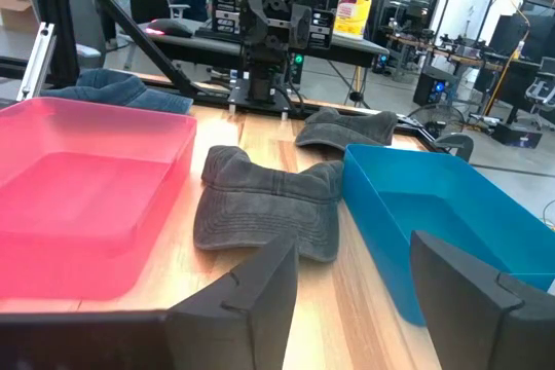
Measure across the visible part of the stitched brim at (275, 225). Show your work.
True span ≈ 14.6 cm
Opposite edges: (196, 217), (339, 233)
Apparent span = √((339 − 196)² + (233 − 217)²) = 144 px
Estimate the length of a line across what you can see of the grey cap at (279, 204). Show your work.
True span ≈ 14.6 cm
Opposite edges: (202, 196), (337, 210)
Apparent span = √((337 − 202)² + (210 − 196)²) = 136 px
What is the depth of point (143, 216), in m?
0.253
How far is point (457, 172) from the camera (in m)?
0.500
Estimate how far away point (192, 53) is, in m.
0.968
